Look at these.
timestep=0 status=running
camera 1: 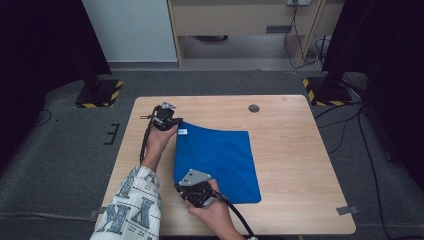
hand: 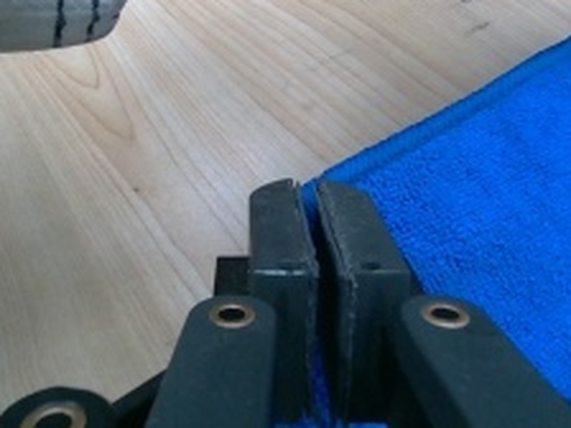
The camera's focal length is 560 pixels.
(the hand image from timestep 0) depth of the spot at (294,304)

Looks like 7.8 cm.

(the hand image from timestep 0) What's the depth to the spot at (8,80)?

It's roughly 25.3 cm from the lens.

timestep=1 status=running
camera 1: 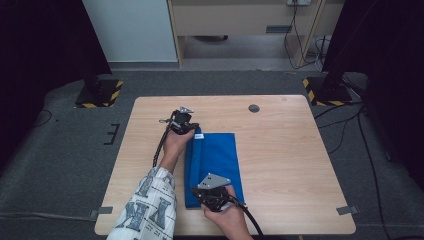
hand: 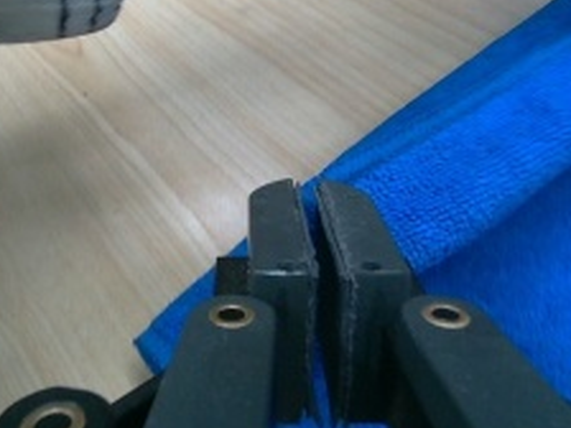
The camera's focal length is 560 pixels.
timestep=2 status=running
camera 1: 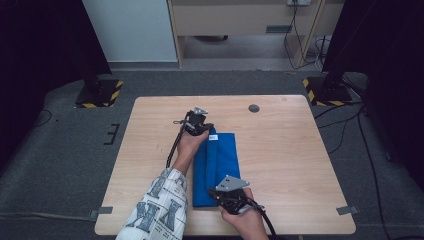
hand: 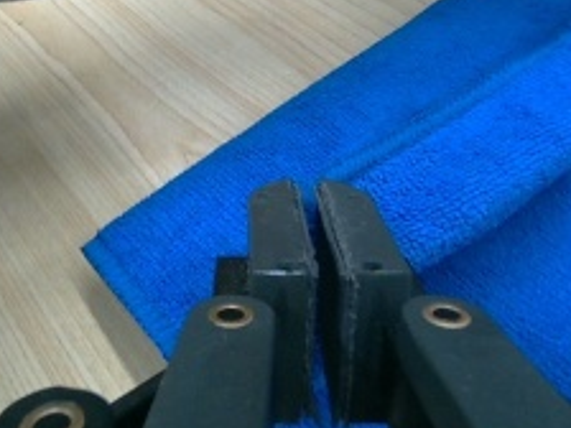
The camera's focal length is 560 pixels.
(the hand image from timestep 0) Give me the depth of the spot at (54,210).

I'd estimate 20.6 cm.

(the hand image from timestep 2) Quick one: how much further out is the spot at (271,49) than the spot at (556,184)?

Around 4.4 cm, I think.

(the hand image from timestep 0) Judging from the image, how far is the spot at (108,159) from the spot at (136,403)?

It's about 17.1 cm.

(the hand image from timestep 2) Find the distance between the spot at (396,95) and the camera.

The camera is 19.6 cm from the spot at (396,95).

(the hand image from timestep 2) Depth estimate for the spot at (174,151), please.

I'd say 19.5 cm.

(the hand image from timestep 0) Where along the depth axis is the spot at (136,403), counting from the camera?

The depth is 6.6 cm.

